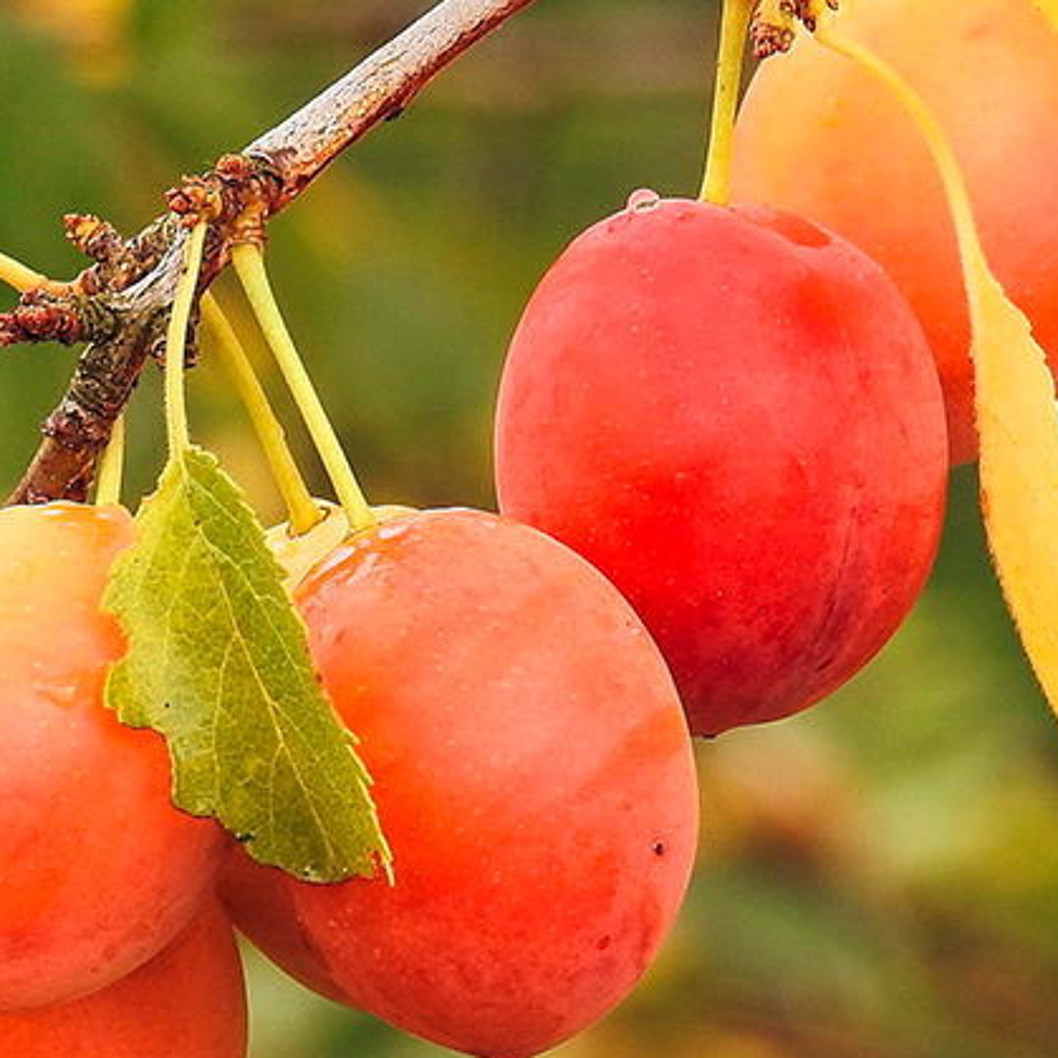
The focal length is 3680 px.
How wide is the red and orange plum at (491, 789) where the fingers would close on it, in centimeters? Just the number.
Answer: 3
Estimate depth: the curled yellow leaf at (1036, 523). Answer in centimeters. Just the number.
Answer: 29
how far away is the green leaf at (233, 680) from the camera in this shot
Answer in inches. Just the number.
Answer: 10
